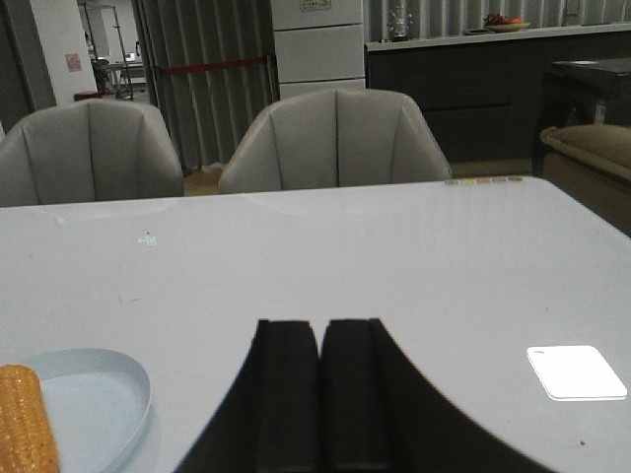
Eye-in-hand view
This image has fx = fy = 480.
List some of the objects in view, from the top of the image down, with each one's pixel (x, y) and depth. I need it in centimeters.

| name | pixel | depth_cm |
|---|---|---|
| gray chair | [327, 138] | 109.1 |
| brown cushion | [605, 148] | 133.6 |
| gray chair | [88, 150] | 123.1 |
| white square coaster | [566, 372] | 40.2 |
| fruit plate | [97, 401] | 41.2 |
| yellow corn cob | [28, 444] | 33.8 |

